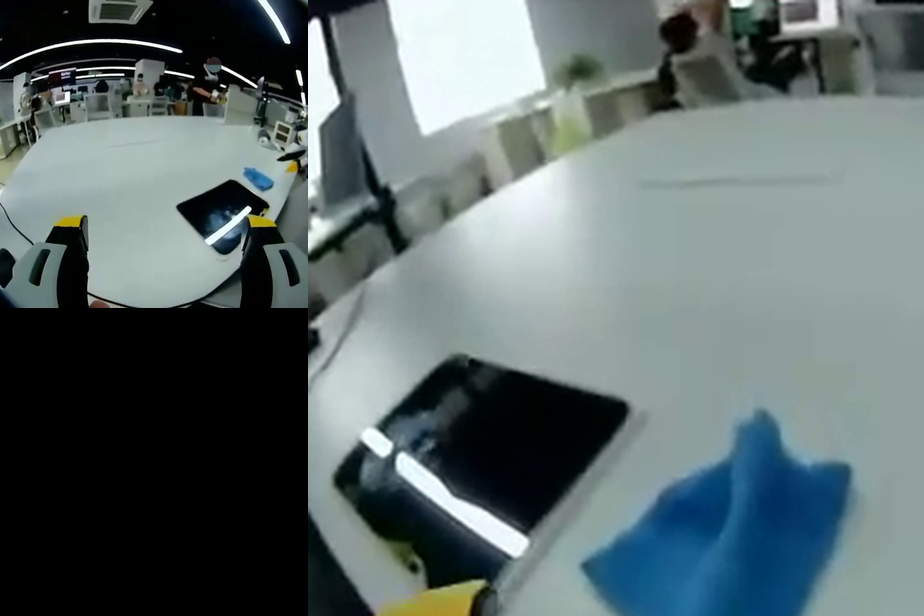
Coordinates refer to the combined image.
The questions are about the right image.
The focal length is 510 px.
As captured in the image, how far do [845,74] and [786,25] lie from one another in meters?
0.479

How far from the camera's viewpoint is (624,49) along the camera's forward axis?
4.997m

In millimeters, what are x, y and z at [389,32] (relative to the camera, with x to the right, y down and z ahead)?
(-2130, -2349, 3674)

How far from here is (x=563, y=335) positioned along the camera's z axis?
403 mm

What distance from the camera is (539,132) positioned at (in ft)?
13.978

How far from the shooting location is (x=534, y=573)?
219mm

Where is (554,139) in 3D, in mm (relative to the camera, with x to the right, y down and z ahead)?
(-589, -1428, 4228)

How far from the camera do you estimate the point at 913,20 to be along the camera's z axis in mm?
1483

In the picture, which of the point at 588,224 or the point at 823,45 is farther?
the point at 823,45

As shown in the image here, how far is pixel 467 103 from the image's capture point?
4.235 meters

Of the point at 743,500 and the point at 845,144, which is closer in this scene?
the point at 743,500

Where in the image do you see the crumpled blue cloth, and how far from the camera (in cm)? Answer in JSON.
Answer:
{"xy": [723, 551], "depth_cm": 17.6}

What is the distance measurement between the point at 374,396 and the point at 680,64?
2115mm

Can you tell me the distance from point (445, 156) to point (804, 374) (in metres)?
4.412

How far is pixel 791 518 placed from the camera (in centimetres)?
18.5

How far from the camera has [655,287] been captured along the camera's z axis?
42.4 centimetres

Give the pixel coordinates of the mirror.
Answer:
[483, 455]

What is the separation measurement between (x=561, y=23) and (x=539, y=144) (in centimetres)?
148.3

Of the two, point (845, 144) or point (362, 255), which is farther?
point (362, 255)
